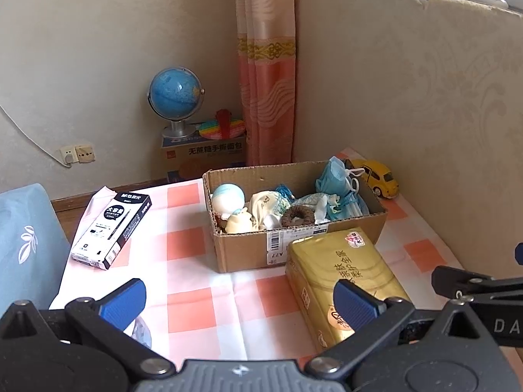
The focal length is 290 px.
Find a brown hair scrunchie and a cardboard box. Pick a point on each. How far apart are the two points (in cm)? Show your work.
Brown hair scrunchie: at (302, 212), depth ≈ 36.4 cm
Cardboard box: at (250, 250), depth ≈ 33.4 cm
Offset in the image plane ≈ 8.1 cm
Depth offset = 36.4 - 33.4 = 3.0 cm
Distance = √(offset in the image plane² + depth offset²) = √(8.1² + 3.0²) = 8.6 cm
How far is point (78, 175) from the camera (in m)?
1.28
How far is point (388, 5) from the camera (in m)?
0.36
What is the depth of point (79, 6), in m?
0.81
